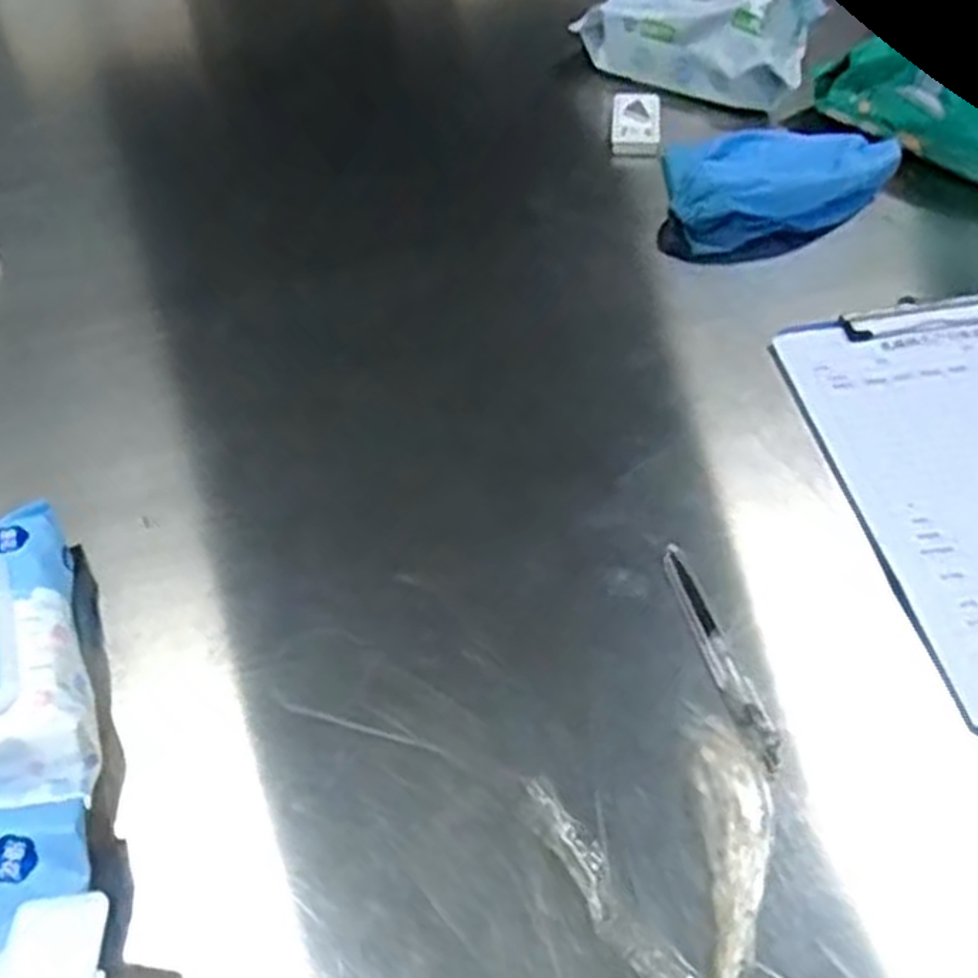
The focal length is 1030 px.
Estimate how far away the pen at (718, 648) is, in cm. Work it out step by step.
Opposite edges: (665, 555), (777, 767)
Physical size parallel to the image plane ≈ 13.2 cm
Size in pixels = √((777 − 665)² + (767 − 555)²) = 240 px
Depth = focal length × physical size ÷ size in pixels = 1030 × 13.2 ÷ 240 = 56.6 cm
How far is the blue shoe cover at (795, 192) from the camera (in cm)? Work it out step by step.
Opposite edges: (668, 206), (901, 155)
Physical size parallel to the image plane ≈ 18.6 cm
Size in pixels = √((901 − 668)² + (206 − 155)²) = 239 px
Depth = focal length × physical size ÷ size in pixels = 1030 × 18.6 ÷ 239 = 80.2 cm
